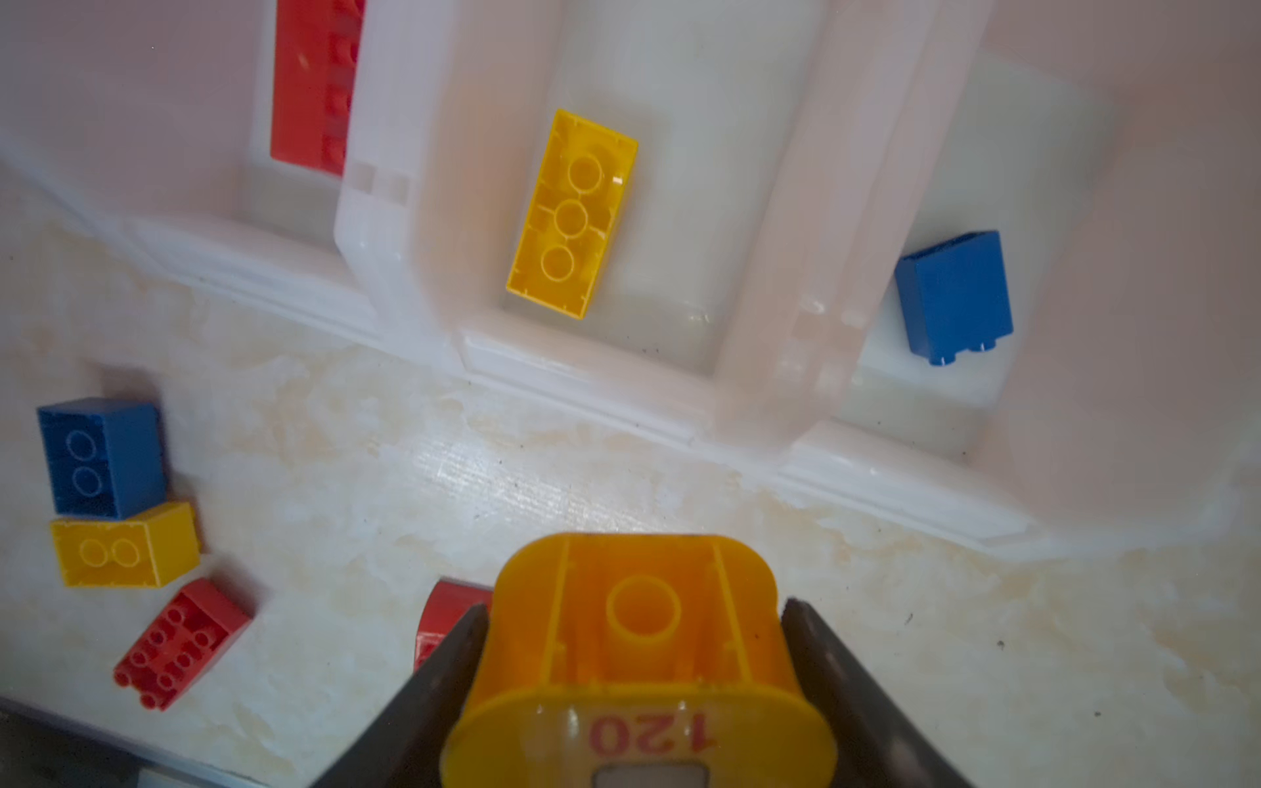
Which horizontal direction in the image must a gripper holding the yellow brick located at x=573, y=215 go to deliver it to the blue block located at x=954, y=296, right or left?
Right
If this shot were printed on clear film and looked at from the front, would the yellow brick located at x=573, y=215 appear on the right or left of the blue block located at x=954, y=296?
Left
